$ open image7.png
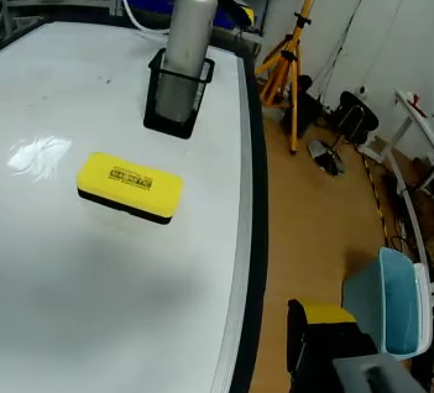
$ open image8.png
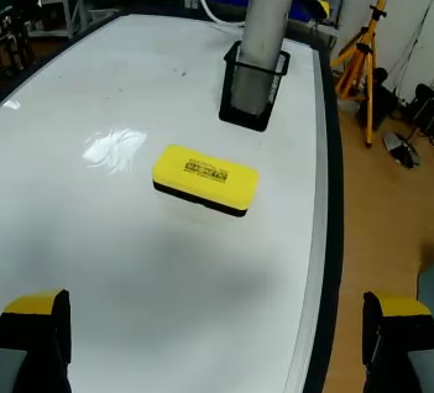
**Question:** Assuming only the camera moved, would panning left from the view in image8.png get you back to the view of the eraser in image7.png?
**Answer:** no

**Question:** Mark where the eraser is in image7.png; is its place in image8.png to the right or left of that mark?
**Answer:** right

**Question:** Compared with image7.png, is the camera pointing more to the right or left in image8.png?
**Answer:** left

